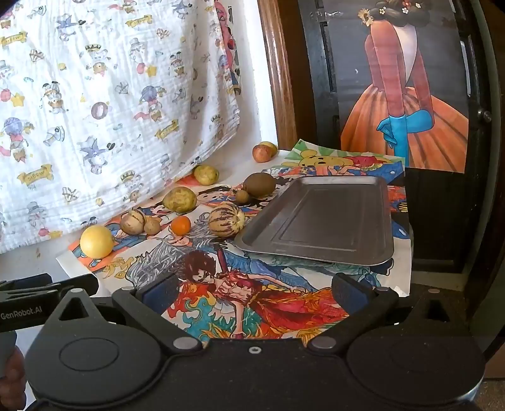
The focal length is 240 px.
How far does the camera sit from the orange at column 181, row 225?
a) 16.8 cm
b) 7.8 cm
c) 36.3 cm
c
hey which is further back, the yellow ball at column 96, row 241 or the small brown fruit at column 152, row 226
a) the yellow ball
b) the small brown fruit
b
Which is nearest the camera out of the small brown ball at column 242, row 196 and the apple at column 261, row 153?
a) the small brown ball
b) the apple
a
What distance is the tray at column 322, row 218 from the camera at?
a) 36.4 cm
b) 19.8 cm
a
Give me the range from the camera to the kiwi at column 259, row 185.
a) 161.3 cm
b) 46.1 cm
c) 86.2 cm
b
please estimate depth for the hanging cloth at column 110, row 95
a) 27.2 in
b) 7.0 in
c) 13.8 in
c
